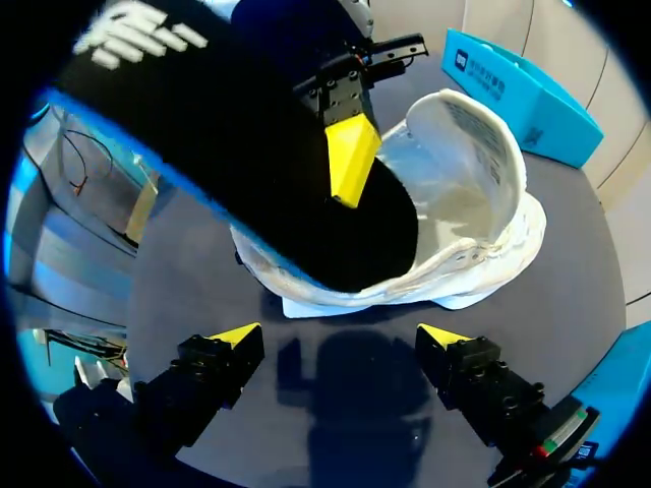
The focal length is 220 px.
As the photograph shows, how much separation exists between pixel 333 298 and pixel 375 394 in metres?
0.11

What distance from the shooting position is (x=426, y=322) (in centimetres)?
17.5

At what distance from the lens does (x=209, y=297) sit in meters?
0.20

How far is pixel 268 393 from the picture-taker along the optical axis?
160 millimetres

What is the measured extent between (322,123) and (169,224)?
0.29 metres

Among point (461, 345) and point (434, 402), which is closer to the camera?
point (461, 345)

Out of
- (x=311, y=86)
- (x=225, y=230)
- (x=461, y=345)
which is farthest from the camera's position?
(x=225, y=230)

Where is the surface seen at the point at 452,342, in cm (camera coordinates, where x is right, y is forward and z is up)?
(4.7, 7.5, -3.9)

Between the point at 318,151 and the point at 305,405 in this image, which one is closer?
the point at 318,151

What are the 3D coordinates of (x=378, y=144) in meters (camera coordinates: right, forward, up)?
(0.018, 0.090, 0.049)

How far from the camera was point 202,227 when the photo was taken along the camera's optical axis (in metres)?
0.23

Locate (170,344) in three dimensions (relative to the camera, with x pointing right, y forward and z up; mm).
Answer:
(-207, 180, -115)

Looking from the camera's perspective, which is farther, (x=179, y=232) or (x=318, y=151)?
(x=179, y=232)

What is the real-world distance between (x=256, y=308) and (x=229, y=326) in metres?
0.04

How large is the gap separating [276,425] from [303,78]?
286 millimetres

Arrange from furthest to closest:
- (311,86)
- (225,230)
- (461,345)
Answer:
(225,230) > (311,86) > (461,345)

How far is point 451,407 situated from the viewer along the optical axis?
58 millimetres

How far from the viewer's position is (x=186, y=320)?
0.626 ft

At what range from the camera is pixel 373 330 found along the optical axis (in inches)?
6.97

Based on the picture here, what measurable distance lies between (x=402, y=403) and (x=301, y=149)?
0.663 ft

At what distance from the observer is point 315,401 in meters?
0.16

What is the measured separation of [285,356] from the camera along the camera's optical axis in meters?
0.17

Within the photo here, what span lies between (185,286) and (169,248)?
2.88 inches
